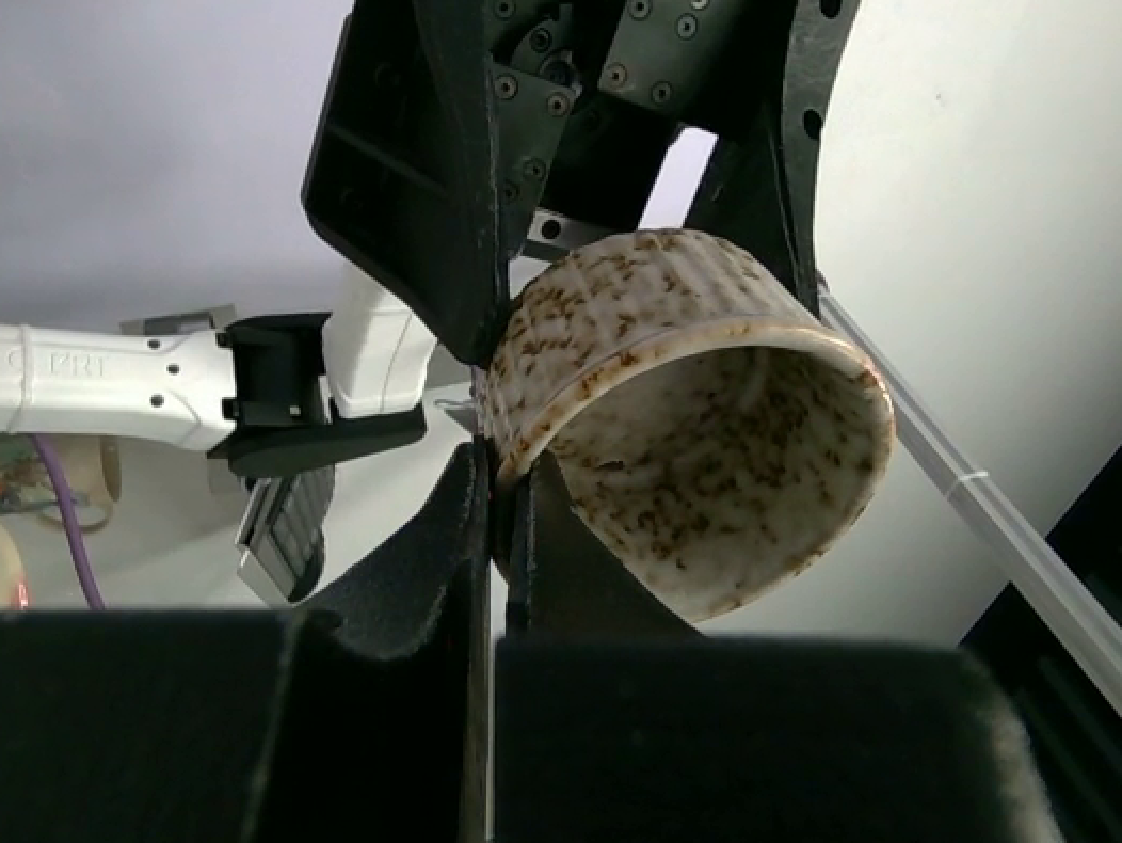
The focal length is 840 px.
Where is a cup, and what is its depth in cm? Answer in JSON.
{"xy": [715, 430], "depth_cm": 17.7}
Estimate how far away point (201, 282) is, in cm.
76.8
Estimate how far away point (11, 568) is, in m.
0.87
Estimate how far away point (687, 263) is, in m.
0.14
